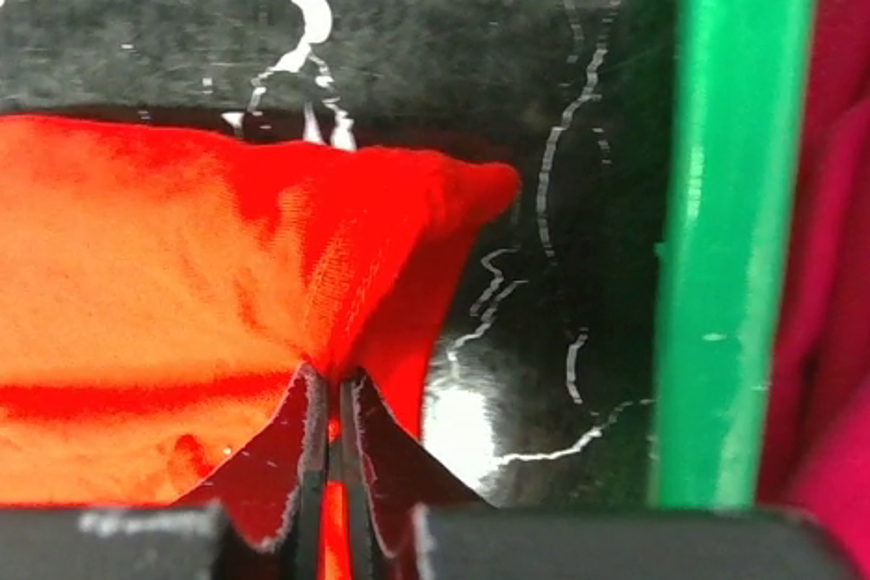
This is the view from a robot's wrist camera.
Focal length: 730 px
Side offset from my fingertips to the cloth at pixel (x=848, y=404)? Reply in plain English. The off-center distance of the cloth at pixel (x=848, y=404) from the gripper centerline is 7.9 centimeters to the right.
